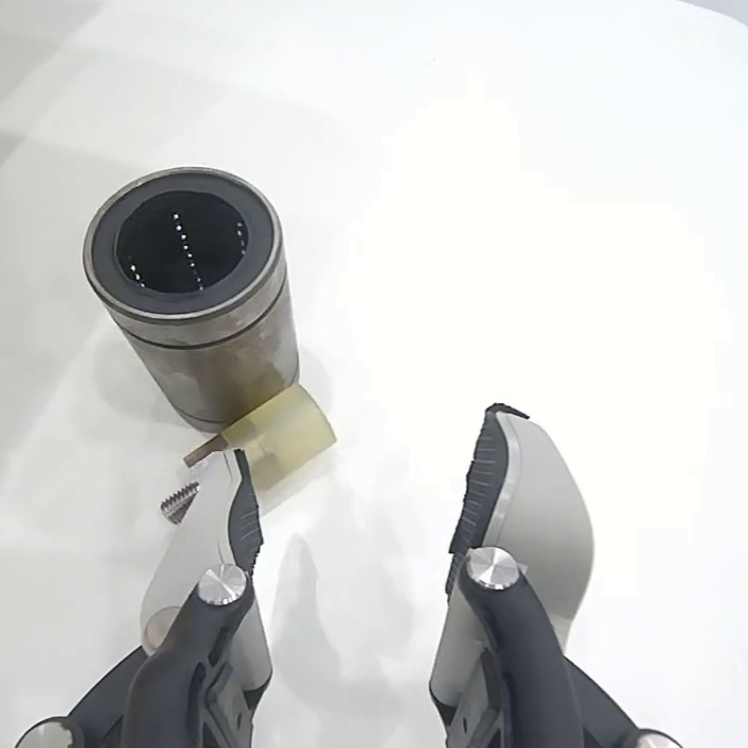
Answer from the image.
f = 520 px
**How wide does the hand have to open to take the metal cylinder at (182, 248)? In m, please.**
Approximately 0.049 m.

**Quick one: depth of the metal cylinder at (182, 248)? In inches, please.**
Roughly 6.0 in.

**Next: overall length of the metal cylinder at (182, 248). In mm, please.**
Somewhere around 75 mm.

